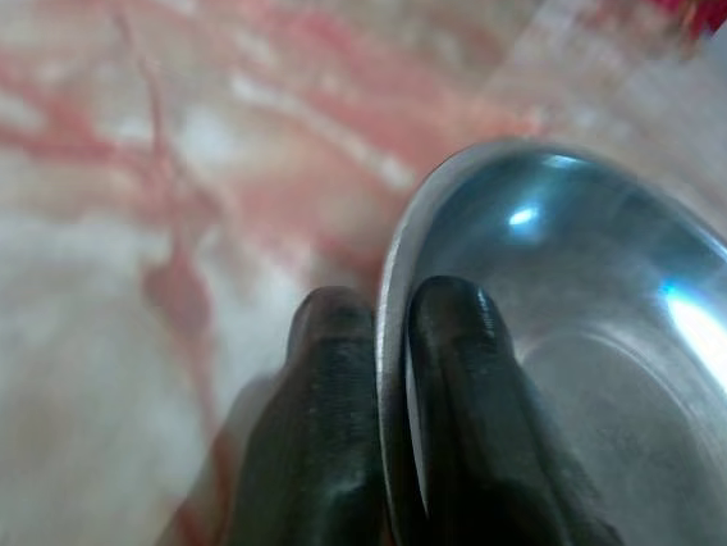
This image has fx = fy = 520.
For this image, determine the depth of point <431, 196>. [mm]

125 mm.

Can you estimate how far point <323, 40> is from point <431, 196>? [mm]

130 mm.

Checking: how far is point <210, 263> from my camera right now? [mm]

127 mm.

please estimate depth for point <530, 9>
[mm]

414 mm.

